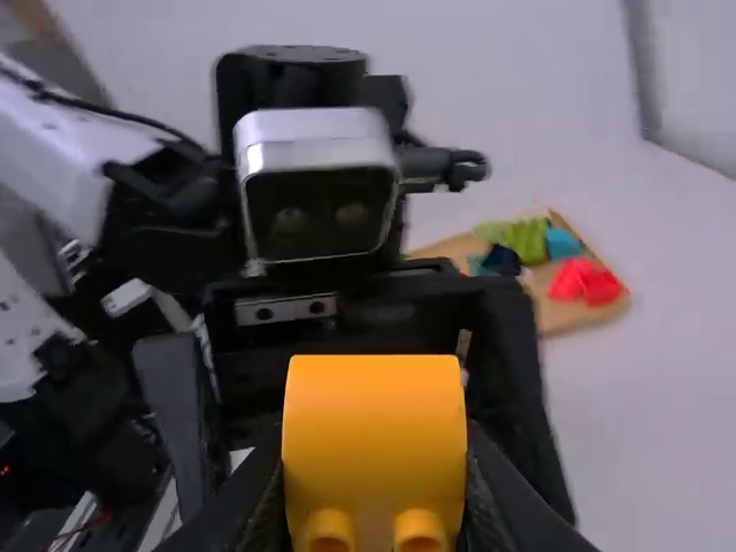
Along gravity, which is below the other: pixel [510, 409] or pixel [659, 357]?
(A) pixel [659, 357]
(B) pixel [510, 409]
A
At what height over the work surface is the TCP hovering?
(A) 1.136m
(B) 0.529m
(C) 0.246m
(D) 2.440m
C
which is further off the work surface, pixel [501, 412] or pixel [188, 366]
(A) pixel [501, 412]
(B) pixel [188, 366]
B
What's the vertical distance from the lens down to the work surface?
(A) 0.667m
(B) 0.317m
B
